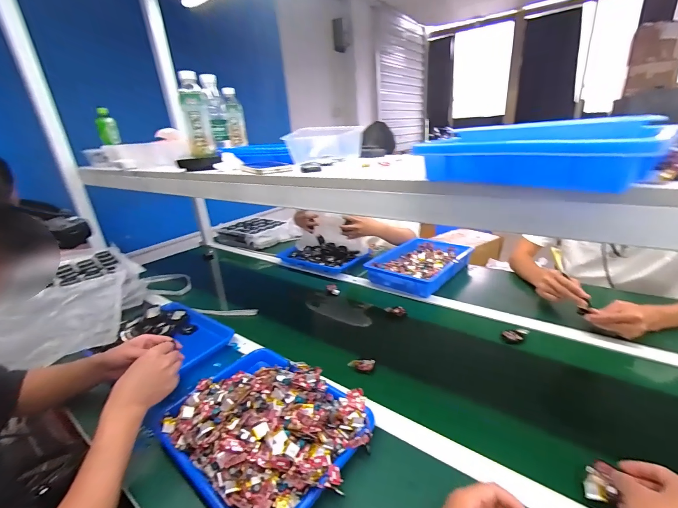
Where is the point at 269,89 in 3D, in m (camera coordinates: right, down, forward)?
(-0.458, -1.093, 2.101)

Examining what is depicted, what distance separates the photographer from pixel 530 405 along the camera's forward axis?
2.302 ft

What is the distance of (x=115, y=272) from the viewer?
3.139 feet

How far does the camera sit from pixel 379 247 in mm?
1351

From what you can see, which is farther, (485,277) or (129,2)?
(129,2)

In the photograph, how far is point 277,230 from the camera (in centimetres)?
145.2

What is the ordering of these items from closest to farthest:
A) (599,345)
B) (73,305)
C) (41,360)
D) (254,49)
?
(599,345), (41,360), (73,305), (254,49)

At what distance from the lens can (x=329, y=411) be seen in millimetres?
516

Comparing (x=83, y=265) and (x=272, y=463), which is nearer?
(x=272, y=463)

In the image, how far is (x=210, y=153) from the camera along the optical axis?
0.798 metres

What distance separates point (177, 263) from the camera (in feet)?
5.081

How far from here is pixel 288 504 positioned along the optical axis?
1.382ft

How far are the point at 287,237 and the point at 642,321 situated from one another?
1.233 m

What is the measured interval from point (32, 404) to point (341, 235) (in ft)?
2.984

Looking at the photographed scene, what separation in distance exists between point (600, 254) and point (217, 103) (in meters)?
1.157

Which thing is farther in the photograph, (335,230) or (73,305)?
(335,230)

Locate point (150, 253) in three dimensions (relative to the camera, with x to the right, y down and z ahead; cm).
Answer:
(-89.5, -0.2, 152.3)

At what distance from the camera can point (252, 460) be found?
455 millimetres

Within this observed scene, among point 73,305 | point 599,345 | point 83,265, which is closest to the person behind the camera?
point 599,345

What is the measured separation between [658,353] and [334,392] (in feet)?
2.203

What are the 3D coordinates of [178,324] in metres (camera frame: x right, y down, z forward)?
(-0.433, 0.191, 0.862)

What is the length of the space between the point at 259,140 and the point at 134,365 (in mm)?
1846

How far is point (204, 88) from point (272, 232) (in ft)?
2.360
